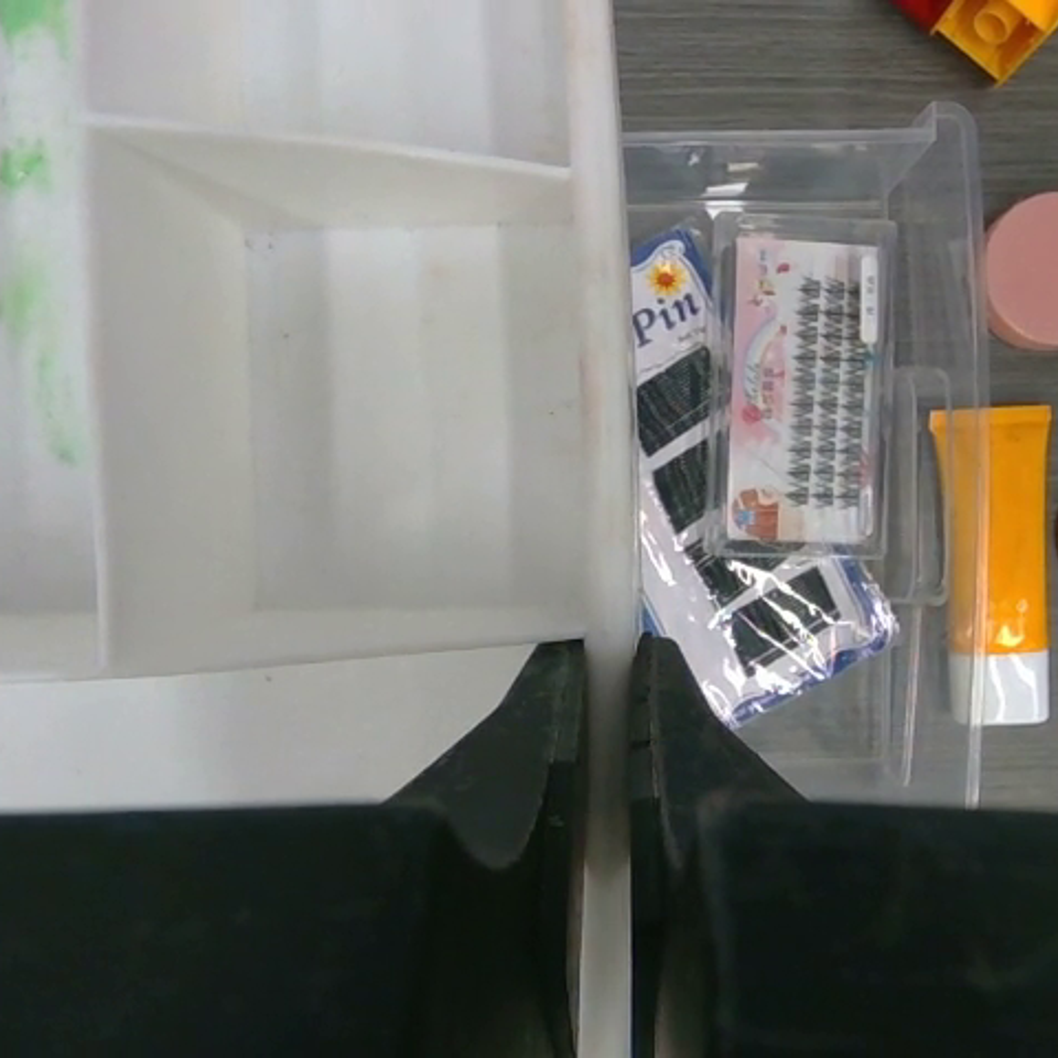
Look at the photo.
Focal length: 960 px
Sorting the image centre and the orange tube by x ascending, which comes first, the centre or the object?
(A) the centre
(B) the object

A

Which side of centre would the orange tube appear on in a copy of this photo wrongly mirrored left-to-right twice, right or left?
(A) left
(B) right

B

